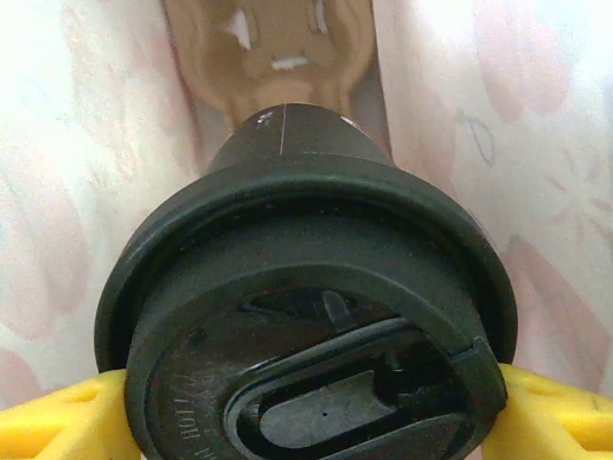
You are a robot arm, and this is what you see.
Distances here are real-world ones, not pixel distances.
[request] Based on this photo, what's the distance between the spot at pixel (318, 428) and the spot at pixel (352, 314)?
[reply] 2.7 centimeters.
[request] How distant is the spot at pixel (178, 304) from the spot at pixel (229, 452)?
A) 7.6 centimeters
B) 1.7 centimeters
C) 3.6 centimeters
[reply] C
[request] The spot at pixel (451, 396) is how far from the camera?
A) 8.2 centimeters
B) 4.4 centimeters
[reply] A
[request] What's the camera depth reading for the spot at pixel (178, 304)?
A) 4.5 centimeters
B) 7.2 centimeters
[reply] B
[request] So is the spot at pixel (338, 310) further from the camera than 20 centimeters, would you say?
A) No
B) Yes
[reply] A
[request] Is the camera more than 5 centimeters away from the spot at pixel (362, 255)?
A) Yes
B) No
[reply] A
